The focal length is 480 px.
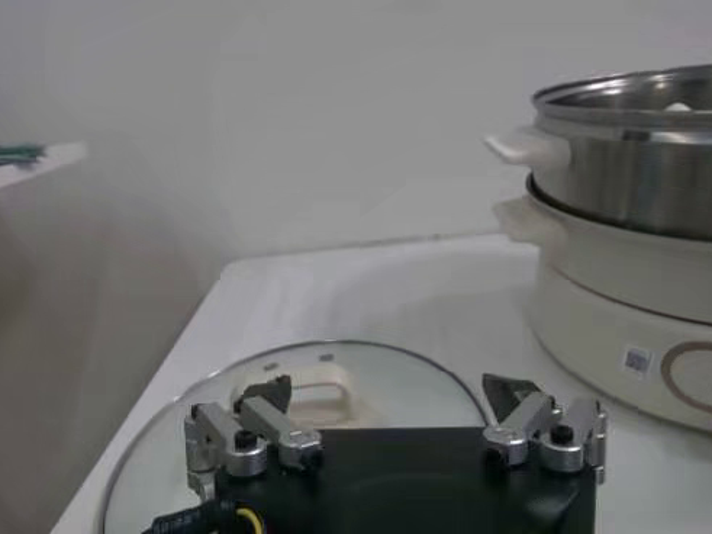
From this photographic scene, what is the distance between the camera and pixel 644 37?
1.985ft

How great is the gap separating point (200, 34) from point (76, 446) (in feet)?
2.534

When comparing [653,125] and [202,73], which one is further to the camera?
[202,73]

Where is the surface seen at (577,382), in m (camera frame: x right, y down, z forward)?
(0.184, 0.096, 0.392)

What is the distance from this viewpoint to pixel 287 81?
64.3cm

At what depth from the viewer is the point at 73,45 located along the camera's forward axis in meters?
0.631

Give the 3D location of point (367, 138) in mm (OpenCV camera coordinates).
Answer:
(16, -178, 671)

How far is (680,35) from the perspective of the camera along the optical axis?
1.977 ft

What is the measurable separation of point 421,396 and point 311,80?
448 millimetres

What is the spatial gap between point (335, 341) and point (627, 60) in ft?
1.720

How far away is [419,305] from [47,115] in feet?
1.892

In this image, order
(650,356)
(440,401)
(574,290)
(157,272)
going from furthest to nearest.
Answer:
(157,272)
(440,401)
(574,290)
(650,356)

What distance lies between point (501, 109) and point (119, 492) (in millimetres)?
609

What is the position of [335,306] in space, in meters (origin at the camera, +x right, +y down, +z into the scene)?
(-0.024, 0.047, 0.567)

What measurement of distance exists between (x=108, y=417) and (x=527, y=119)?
0.866 metres

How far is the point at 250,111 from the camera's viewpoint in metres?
0.659

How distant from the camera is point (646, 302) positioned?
30.6cm

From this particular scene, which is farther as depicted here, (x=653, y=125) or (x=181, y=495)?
(x=181, y=495)

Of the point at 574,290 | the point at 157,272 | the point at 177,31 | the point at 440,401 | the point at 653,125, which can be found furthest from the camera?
the point at 157,272

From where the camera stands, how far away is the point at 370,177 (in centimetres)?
69.3

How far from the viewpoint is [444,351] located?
459mm

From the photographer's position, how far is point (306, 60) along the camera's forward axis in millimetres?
632
